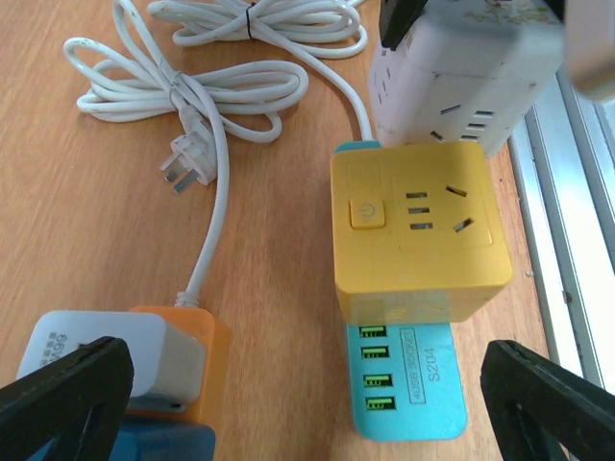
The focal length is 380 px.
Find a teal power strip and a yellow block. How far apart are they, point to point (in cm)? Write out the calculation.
Teal power strip: pixel (406, 393), depth ≈ 16.4 cm
Yellow block: pixel (421, 256), depth ≈ 12.9 cm
Gap in the image plane ≈ 6.3 cm
Depth gap = 16.4 - 12.9 = 3.5 cm
Distance = √(gap in the image plane² + depth gap²) = √(6.3² + 3.5²) = 7.2 cm
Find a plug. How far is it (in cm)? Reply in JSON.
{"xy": [193, 162], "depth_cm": 23.3}
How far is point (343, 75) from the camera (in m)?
0.29
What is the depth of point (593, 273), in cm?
21.0
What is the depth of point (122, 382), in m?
0.09
